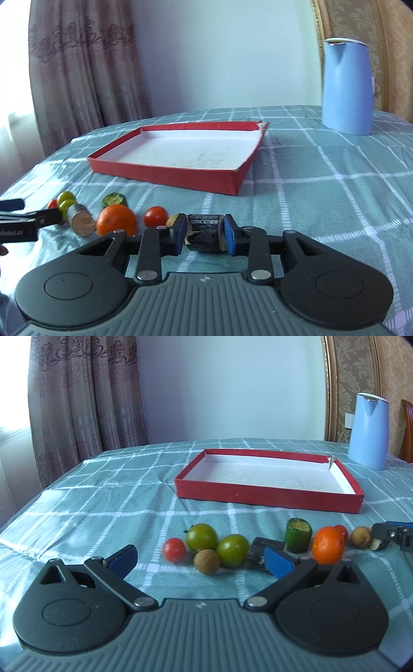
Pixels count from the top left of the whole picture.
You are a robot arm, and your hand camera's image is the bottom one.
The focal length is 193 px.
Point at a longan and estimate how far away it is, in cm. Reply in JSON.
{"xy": [207, 561], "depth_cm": 17.5}
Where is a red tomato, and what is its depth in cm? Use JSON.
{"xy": [174, 549], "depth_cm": 19.5}
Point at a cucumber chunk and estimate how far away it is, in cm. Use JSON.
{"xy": [297, 535], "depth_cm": 18.8}
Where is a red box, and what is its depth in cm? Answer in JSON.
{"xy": [268, 495], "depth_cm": 26.9}
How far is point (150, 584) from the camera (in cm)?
17.2
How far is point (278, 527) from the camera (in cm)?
23.9
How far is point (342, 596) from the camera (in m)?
0.051
